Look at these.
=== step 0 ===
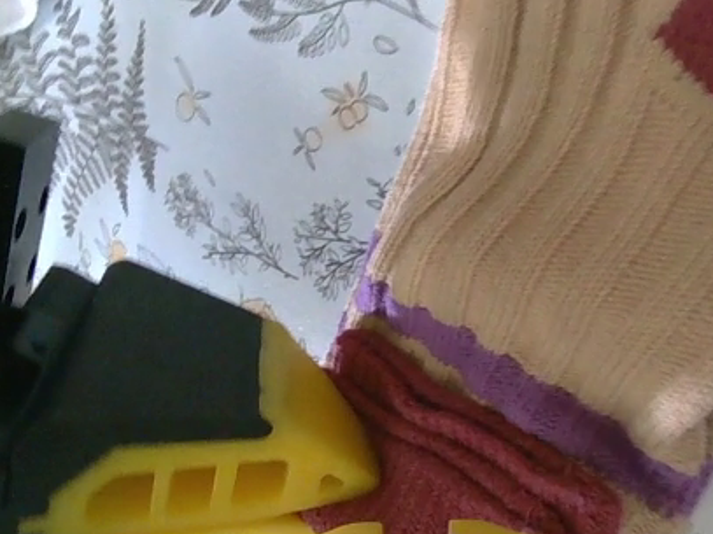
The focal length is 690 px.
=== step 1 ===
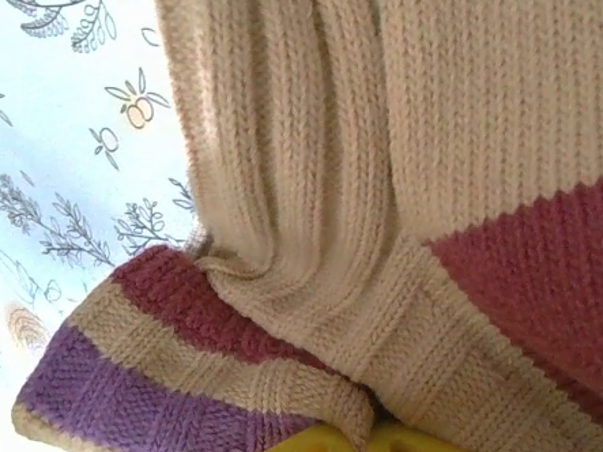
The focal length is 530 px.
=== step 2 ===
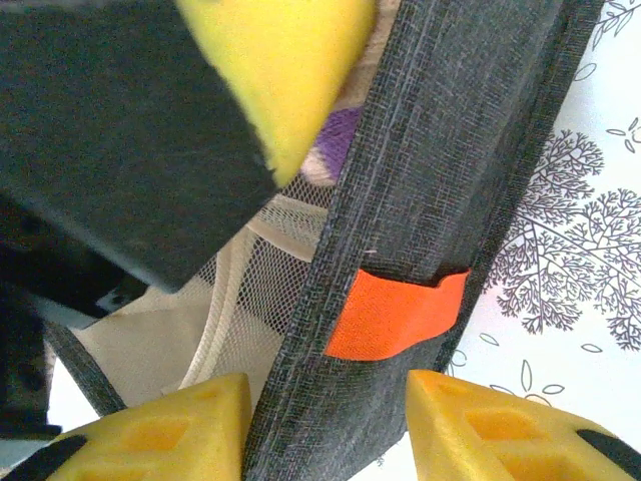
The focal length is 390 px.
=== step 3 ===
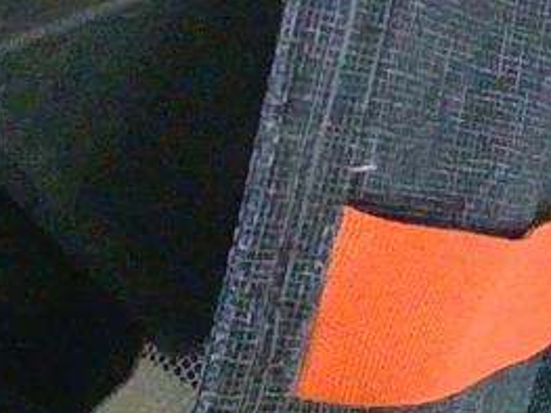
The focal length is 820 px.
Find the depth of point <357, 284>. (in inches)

3.1 inches

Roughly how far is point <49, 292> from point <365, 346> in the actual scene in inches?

1.3 inches

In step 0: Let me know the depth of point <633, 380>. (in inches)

4.5 inches

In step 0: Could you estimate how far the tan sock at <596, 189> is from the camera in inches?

4.5 inches

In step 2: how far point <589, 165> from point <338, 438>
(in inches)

4.8 inches

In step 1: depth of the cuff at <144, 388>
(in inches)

3.6 inches

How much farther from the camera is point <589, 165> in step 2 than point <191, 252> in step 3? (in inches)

1.9 inches

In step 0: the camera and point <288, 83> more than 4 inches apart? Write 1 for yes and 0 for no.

1

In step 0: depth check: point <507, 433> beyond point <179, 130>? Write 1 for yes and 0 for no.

0

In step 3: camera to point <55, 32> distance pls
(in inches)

2.5 inches

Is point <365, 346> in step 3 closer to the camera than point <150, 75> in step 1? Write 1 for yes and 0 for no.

1

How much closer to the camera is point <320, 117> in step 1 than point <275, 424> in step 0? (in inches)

1.7 inches

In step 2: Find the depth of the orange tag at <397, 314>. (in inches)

3.6 inches

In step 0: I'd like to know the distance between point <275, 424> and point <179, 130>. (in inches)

4.5 inches

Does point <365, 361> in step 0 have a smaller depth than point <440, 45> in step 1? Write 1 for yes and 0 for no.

0

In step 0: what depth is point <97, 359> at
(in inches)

4.6 inches

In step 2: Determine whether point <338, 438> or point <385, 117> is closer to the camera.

Point <385, 117>

